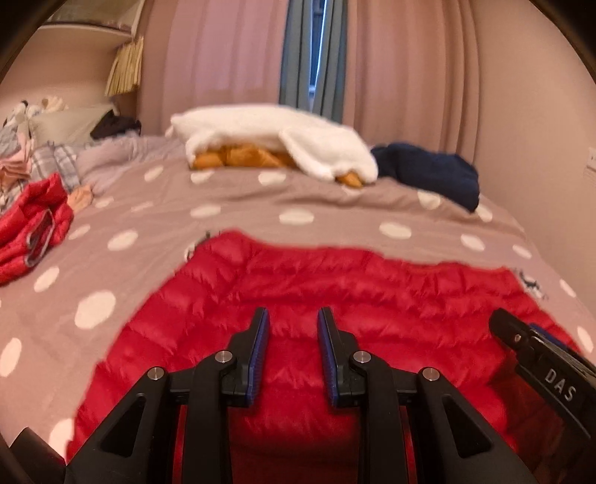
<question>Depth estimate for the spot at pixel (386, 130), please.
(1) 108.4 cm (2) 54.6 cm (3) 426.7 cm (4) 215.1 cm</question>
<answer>(1) 108.4 cm</answer>
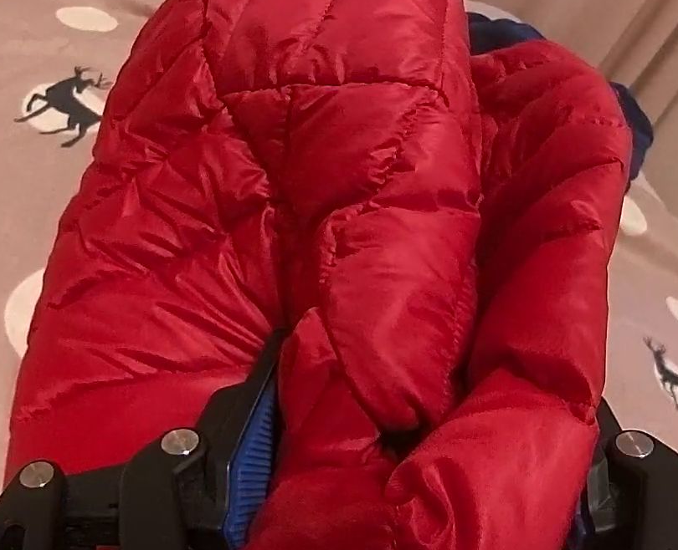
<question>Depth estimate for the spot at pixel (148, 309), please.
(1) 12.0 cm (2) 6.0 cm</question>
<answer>(1) 12.0 cm</answer>
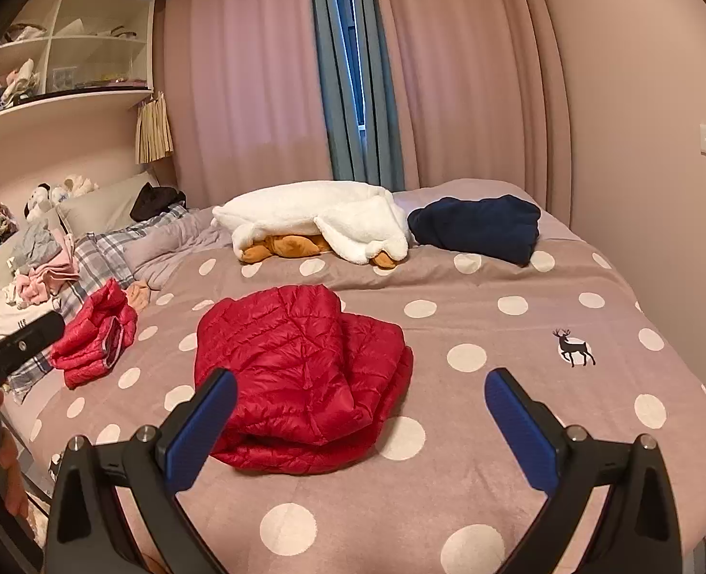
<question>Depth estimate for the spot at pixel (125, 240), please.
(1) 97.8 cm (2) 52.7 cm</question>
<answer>(1) 97.8 cm</answer>
